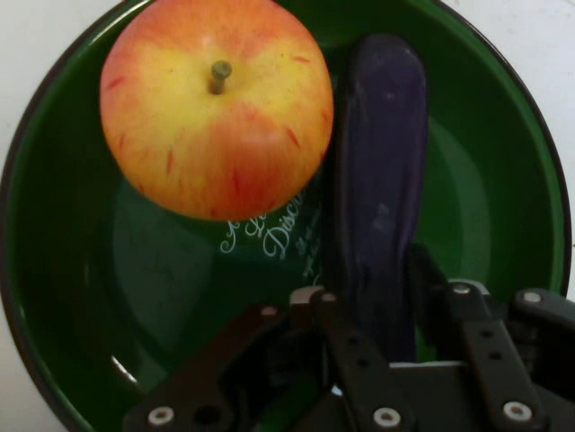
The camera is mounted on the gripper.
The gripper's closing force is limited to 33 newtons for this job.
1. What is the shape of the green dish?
Round and shallow
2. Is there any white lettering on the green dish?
Yes, there is.
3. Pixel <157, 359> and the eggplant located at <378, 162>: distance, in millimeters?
around 123 mm
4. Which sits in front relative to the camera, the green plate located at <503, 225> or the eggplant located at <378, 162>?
the eggplant
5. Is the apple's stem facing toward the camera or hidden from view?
The stem of the apple is facing toward the camera.
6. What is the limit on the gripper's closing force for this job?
The gripper's closing force is limited to 33 newtons.
